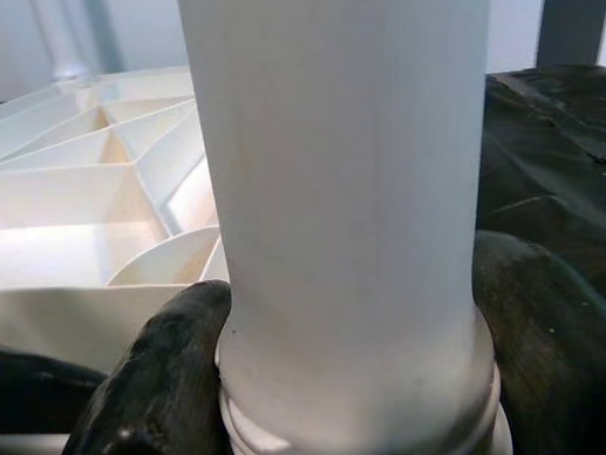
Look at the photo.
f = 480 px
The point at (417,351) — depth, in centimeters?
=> ~5.9 cm
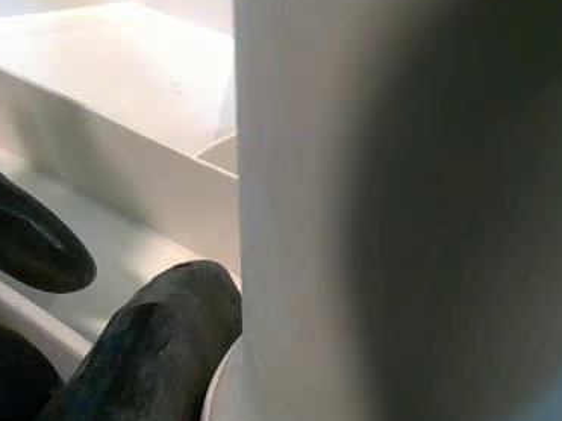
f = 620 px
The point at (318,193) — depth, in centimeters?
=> ~6.0 cm
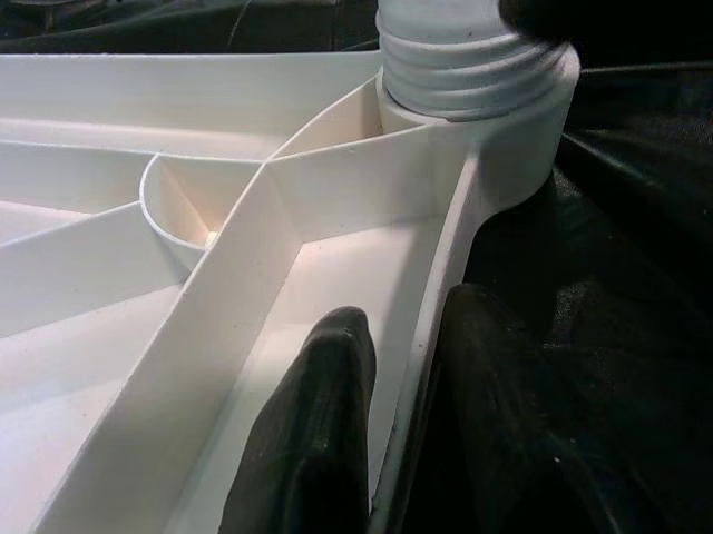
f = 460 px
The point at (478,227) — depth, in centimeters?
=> ~13.6 cm
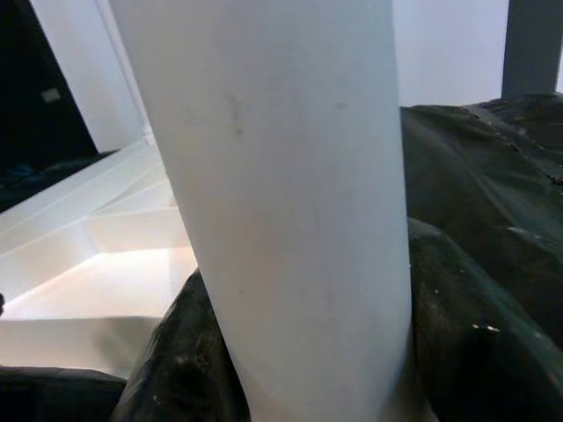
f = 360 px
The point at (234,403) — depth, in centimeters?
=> ~6.1 cm
